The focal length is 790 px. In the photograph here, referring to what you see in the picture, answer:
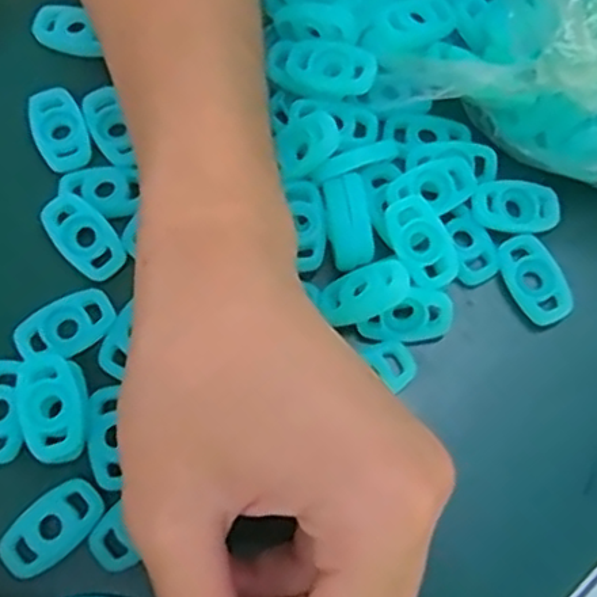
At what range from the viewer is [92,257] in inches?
10.66

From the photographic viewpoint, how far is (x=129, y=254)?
0.890ft

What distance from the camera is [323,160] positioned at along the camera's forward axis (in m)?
0.269

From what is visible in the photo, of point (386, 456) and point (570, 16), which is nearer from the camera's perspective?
point (386, 456)

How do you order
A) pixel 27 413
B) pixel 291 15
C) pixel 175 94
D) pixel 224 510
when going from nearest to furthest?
pixel 224 510
pixel 175 94
pixel 27 413
pixel 291 15

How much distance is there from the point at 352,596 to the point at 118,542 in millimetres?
94

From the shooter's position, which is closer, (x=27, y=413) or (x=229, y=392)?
(x=229, y=392)

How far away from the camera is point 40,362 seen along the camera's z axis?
0.828 feet

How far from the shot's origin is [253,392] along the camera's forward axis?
18.7 cm

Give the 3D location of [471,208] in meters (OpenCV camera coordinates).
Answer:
(0.061, -0.032, 0.276)

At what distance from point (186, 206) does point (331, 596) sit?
4.10 inches

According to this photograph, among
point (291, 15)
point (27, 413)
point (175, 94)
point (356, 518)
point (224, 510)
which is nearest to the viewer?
point (356, 518)

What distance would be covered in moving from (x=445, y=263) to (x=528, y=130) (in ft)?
0.190

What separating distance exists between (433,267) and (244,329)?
9.2cm

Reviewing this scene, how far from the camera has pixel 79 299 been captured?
26.4 cm

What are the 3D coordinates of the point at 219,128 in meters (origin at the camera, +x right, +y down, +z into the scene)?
(-0.023, -0.049, 0.224)

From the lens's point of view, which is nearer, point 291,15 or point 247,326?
point 247,326

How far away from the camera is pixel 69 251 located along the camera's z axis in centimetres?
27.0

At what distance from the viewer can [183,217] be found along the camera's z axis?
0.212m

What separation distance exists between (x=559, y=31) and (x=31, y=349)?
0.189 meters

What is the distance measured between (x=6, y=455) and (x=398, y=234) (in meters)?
0.143

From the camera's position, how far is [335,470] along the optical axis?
180mm

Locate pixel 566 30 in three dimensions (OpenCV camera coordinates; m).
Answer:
(0.076, -0.076, 0.218)
